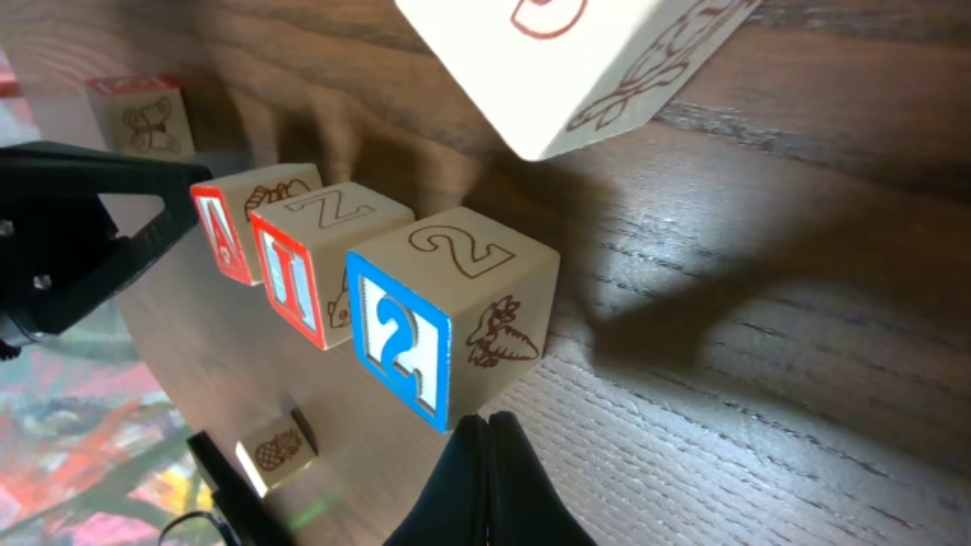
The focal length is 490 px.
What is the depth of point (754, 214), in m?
0.067
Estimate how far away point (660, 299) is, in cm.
8.2
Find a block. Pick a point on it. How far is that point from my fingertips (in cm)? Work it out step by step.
Where the fingertips would meet: pixel (480, 451), depth ≈ 9.5 cm
Block: pixel (452, 275), depth ≈ 8.6 cm
Ahead = object depth − fingertip depth = 8.6 − 9.5 = -0.9 cm
Right of the fingertips ≈ -0.5 cm
Down from the fingertips ≈ -3.4 cm
Total distance = √(ahead² + right² + down²) = √((-0.9)² + (-0.5)² + (-3.4)²) = 3.6 cm
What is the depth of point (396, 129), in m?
0.114
